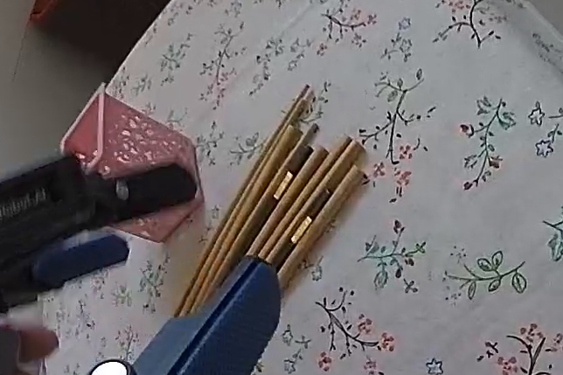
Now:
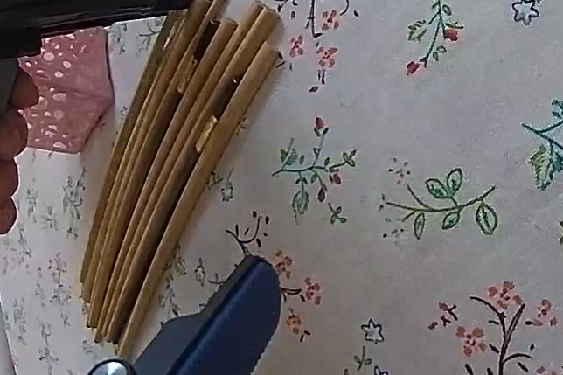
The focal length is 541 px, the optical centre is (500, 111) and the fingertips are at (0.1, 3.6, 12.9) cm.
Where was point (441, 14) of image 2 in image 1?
[488, 150]
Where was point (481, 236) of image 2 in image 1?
[515, 294]
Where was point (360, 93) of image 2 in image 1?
[428, 202]
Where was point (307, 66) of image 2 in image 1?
[387, 184]
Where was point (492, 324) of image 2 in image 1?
[522, 353]
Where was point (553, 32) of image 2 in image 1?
[562, 161]
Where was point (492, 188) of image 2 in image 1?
[522, 262]
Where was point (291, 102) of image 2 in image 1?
[374, 209]
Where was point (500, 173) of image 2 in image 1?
[528, 252]
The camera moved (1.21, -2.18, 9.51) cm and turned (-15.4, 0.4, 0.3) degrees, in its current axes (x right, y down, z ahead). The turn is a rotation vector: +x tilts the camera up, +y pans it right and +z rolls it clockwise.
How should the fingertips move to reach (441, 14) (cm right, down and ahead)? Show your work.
Same point in image 1: (488, 150)
Lens distortion: small
Corrected for the turn = (488, 150) rotated by (15.4, -0.4, -0.3) degrees = (484, 3)
Disparity in x = 484 - 441 = 43 px
Pixels from centre = 484 - 500 = -16 px
Depth = (focal length * move right - pixels from centre * move ahead) / disparity = (541 * 1.21 - (-16) * 9.51) / 43 = (654.61 - (-152.16)) / 43 = 806.77 / 43 = 18.8 cm
Right of the camera = (x - centre x) * depth / focal length = (441 - 500) * 18.8 / 541 = -2.1 cm
Down from the camera = (y - centre y) * depth / focal length = (14 - 111) * 18.8 / 541 = -3.4 cm
From the fingertips = (right, down, depth) - fingertips = (-2.1, -3.4, 18.8) - (0.1, 3.6, 12.9) = (-2.2, -7.0, 5.9) cm
Is that point where the fingertips would close? no
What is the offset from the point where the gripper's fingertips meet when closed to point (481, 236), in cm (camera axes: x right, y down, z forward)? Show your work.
Same point in image 1: (515, 294)
Lens distortion: too large to triangulate
Estimated depth: about 17.4 cm
Right of the camera = (x - centre x) * depth / focal length = (481 - 500) * 17.4 / 541 = -0.6 cm
Down from the camera = (y - centre y) * depth / focal length = (236 - 111) * 17.4 / 541 = 4.0 cm
From the fingertips = (right, down, depth) - fingertips = (-0.6, 4.0, 17.4) - (0.1, 3.6, 12.9) = (-0.7, 0.4, 4.5) cm
Is that point where the fingertips would close? no
